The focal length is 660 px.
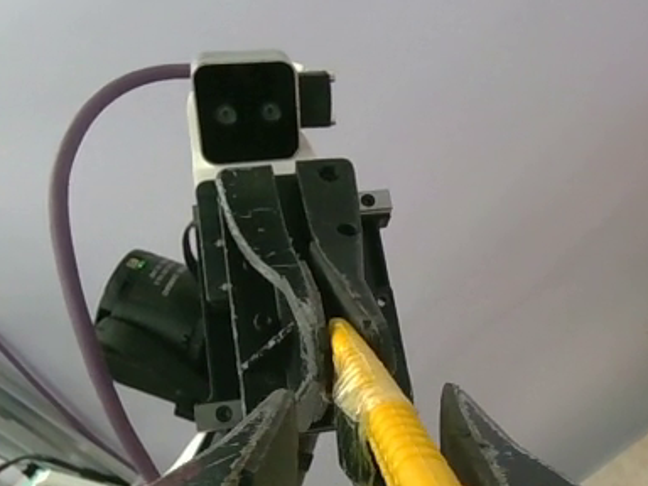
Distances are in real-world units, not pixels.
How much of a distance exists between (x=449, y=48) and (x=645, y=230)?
0.29 metres

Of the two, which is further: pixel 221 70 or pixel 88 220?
pixel 88 220

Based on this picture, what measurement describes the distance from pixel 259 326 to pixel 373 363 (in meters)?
0.10

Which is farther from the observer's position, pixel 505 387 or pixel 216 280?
pixel 505 387

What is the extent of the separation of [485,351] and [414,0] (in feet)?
1.25

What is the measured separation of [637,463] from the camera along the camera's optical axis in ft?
2.26

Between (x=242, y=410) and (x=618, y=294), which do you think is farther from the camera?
(x=618, y=294)

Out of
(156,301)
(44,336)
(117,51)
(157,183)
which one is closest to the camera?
(156,301)

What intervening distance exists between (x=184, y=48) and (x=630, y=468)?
0.65m

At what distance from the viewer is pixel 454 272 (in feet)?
2.35

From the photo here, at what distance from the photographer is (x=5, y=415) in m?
0.79

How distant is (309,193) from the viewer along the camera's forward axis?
24.7 centimetres

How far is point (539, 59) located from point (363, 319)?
1.795 ft

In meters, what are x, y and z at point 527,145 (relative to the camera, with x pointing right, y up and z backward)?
(0.207, 0.098, -0.669)

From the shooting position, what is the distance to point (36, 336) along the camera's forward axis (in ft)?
2.57

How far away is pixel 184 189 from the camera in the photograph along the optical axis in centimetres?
72.2

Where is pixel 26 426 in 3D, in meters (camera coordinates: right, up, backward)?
(-0.349, -0.216, -0.789)

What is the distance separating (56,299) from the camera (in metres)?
0.77

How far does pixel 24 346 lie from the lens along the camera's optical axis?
0.79 metres

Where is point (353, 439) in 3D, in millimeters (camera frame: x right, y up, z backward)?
(5, -36, -120)

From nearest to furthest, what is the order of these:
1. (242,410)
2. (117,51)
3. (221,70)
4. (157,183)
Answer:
(242,410)
(221,70)
(117,51)
(157,183)

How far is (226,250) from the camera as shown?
0.811ft

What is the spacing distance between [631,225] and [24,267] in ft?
2.17
